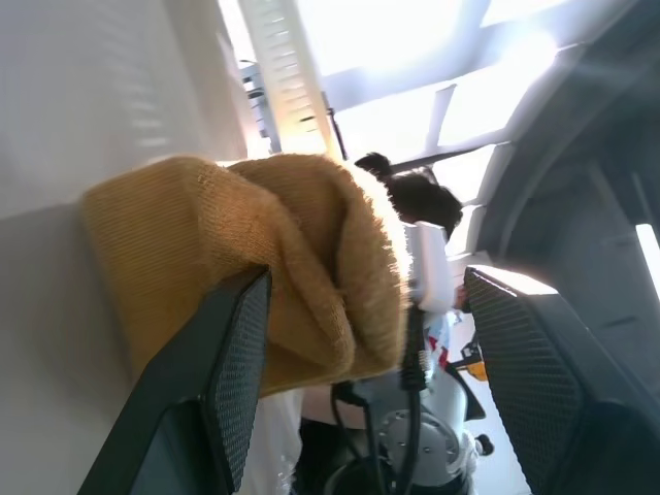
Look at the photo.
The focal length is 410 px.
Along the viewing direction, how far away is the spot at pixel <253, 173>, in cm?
11.5 cm
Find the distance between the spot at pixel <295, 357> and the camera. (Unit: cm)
11.3 cm
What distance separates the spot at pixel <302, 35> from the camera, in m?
0.334 m
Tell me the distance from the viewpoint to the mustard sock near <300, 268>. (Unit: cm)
10.4 cm
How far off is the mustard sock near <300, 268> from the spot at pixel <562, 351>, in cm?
6.1 cm
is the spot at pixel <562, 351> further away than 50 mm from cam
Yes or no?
yes
